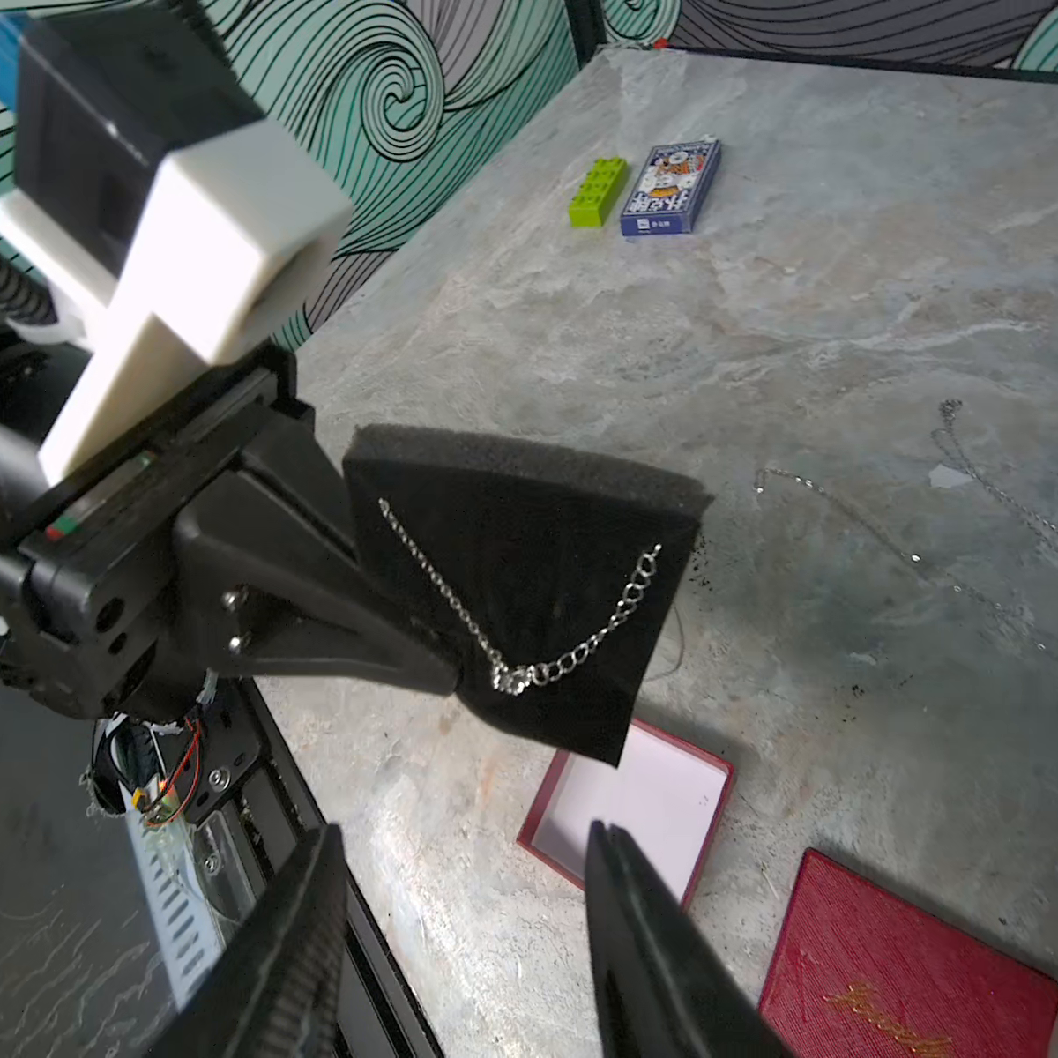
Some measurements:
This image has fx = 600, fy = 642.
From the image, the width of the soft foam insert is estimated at 76 millimetres.
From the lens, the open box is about 316 millimetres away.
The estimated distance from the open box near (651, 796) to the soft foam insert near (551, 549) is 239 millimetres.
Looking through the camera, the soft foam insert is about 134 millimetres away.
